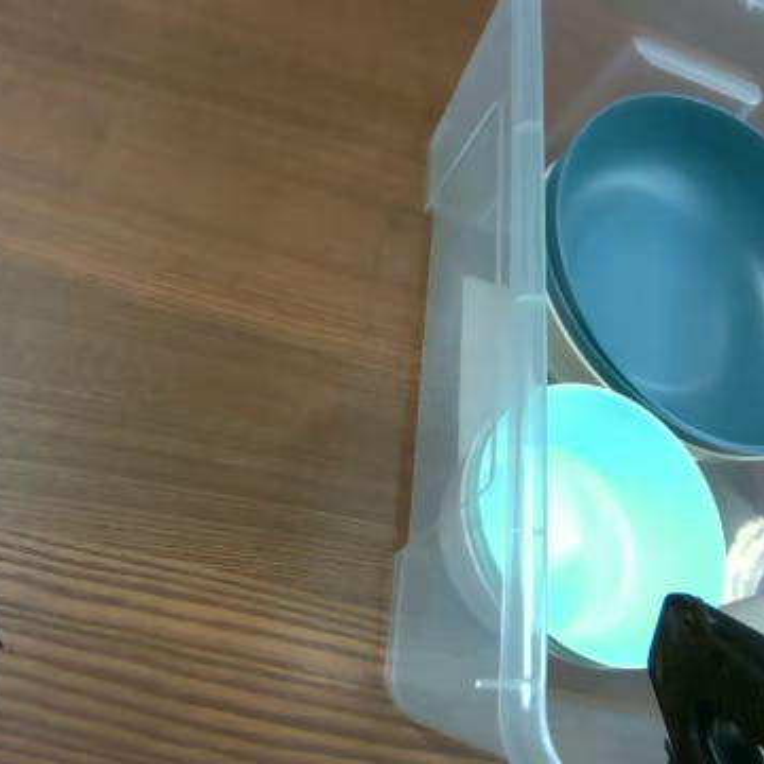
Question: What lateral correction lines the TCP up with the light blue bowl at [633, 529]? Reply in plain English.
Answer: Estimate: 14.9 centimeters to the right.

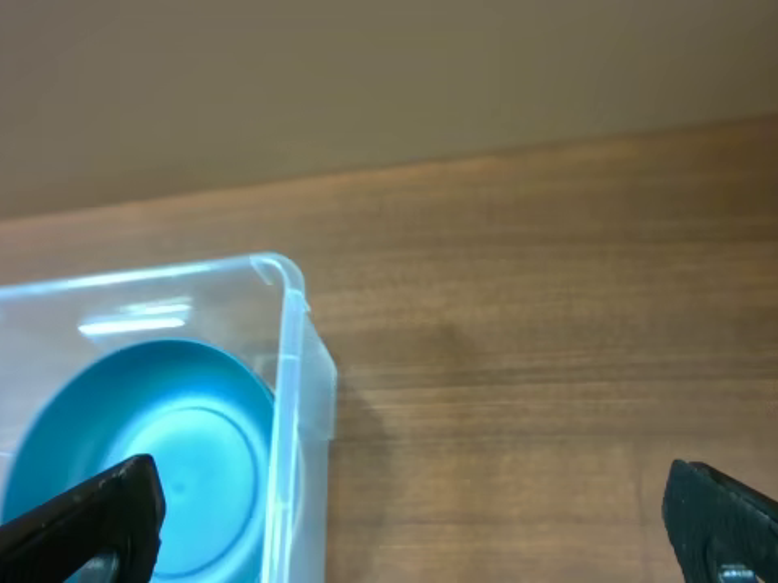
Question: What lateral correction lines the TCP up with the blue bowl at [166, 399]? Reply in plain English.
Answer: Estimate: 19.9 centimeters to the left.

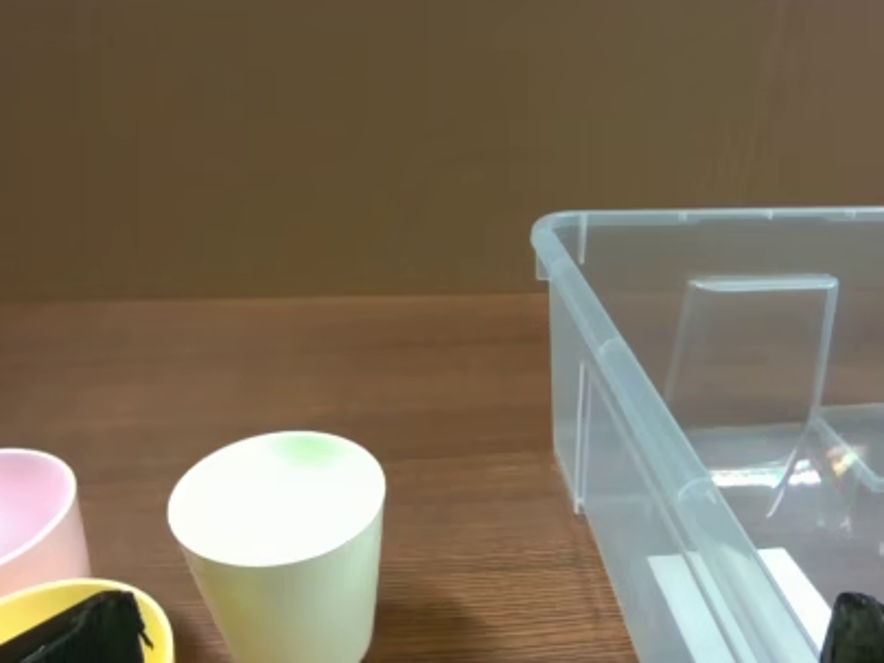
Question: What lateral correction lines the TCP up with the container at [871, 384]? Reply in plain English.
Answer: Estimate: 25.0 centimeters to the right.

